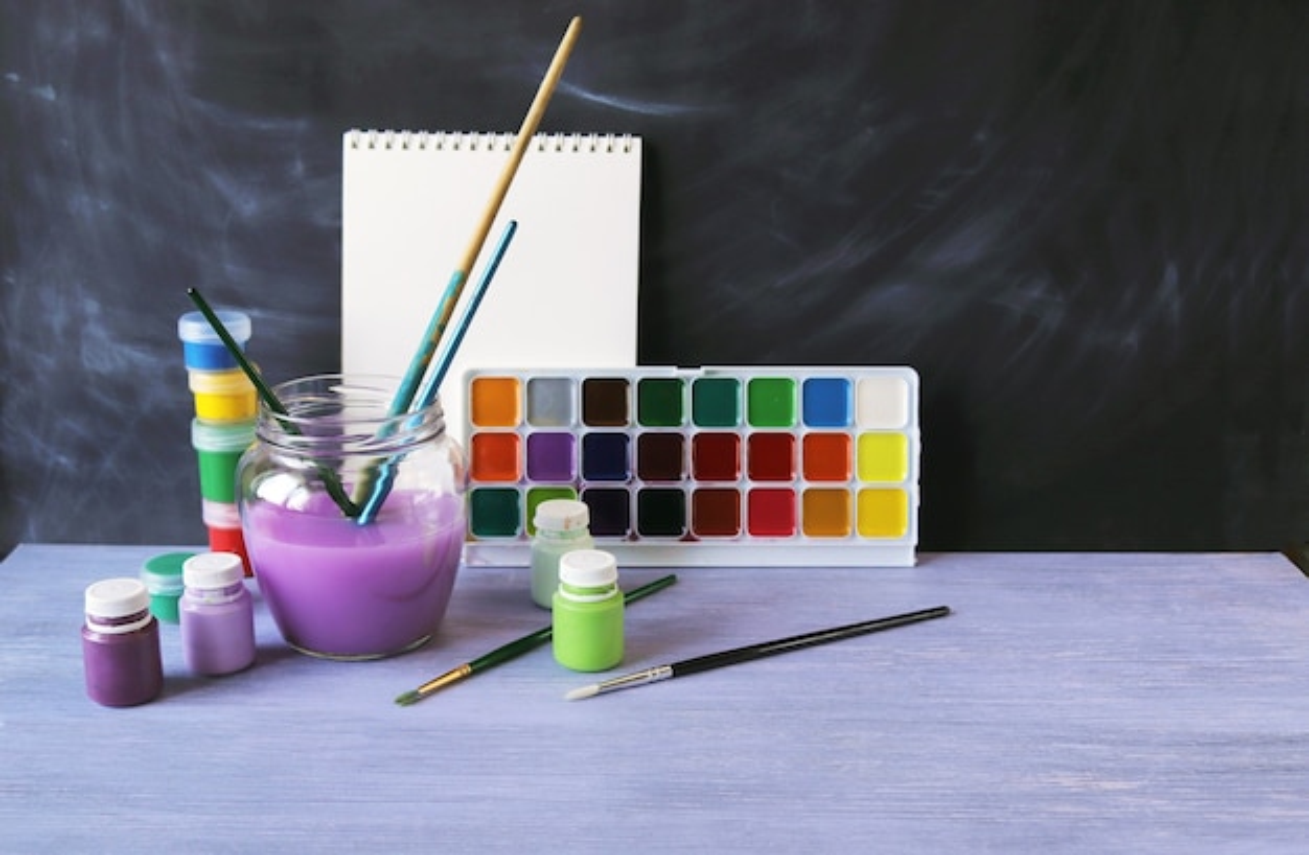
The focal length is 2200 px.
Q: Does the gap between the lens and the glass jar at column 327, row 527 exceed 440 millimeters? Return a boolean.
A: true
Q: Distance from camera to the watercolor paint set: does it exceed 700 millimeters? Return a boolean.
A: true
Q: Is the gap between the camera and the spot at column 967, row 701 smaller than 2000 millimeters? Return a boolean.
A: true
Q: At what distance from the camera does the green paint bottle at column 588, row 611 appear? Reply in plain English.
A: The green paint bottle at column 588, row 611 sits about 940 millimeters away.
Q: please estimate depth for the spiral notebook
Reply in plain English.
A: Maybe 1059 millimeters.
